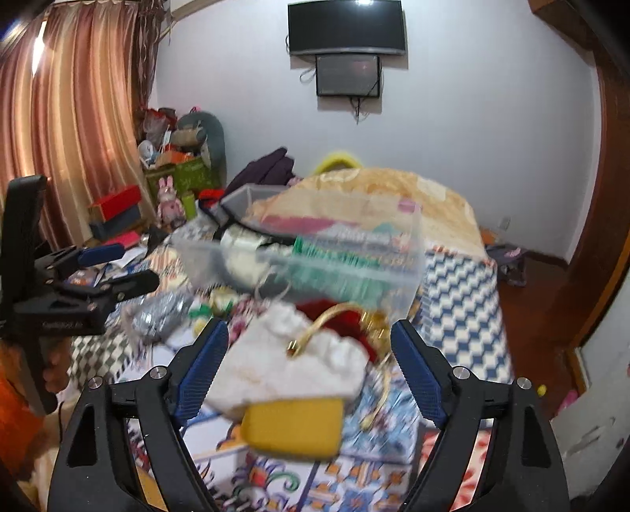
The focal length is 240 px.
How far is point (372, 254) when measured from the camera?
31.9 cm

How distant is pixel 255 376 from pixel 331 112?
1.615 metres

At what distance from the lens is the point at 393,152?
4.592 feet

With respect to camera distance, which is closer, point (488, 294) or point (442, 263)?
point (488, 294)

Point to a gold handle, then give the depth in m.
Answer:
(318, 325), 0.181 m

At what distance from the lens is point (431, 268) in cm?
28.9

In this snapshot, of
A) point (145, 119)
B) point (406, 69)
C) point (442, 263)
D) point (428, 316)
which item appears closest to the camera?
point (428, 316)

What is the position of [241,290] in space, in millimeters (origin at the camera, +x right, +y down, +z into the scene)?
(-70, 31, 254)

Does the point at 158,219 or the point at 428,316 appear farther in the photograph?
the point at 158,219

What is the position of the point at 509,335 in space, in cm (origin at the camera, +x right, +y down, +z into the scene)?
(104.6, 38.4, 89.4)

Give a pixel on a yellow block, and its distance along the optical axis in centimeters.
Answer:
(295, 429), 12.3 centimeters

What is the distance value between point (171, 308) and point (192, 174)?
62.30 inches

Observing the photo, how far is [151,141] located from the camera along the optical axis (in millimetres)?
1540

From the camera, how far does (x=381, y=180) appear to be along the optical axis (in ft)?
2.631

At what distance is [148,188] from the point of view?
1528 mm

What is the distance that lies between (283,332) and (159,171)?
175.3 cm

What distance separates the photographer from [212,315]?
0.222 metres

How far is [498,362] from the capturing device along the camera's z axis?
0.166m

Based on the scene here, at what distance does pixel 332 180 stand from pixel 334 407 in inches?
32.69
